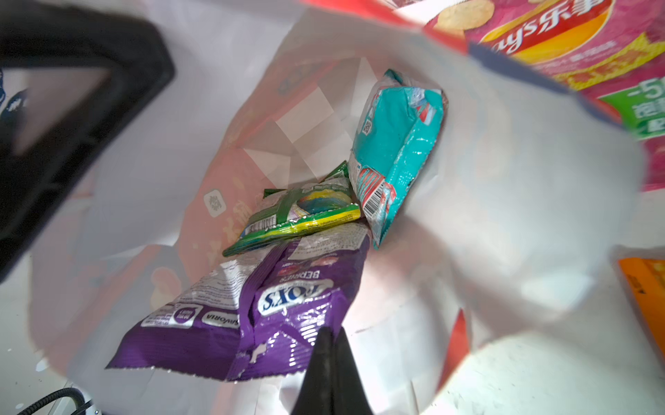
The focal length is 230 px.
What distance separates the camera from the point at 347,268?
11.6cm

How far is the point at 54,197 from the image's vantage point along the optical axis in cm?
6.6

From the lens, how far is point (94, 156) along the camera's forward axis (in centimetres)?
7.0

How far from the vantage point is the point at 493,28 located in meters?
0.246

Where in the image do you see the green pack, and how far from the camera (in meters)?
(299, 212), 0.214 meters

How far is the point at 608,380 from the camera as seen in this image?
0.149 meters

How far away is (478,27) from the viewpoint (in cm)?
25.1

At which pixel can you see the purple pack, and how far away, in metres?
[252, 315], 0.104 metres

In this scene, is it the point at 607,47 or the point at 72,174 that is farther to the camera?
the point at 607,47

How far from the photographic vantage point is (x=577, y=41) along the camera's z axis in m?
0.184

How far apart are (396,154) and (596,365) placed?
185 millimetres

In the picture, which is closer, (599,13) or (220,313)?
(220,313)

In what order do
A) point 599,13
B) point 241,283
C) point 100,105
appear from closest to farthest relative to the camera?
point 100,105
point 241,283
point 599,13

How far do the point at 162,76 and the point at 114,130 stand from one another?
21 mm

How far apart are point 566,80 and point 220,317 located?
0.262 meters

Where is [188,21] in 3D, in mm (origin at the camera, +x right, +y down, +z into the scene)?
(-38, -46, 62)

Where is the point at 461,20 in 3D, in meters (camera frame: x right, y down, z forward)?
(0.144, -0.191, 0.259)

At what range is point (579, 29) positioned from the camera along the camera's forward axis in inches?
7.32

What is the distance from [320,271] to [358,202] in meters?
0.129
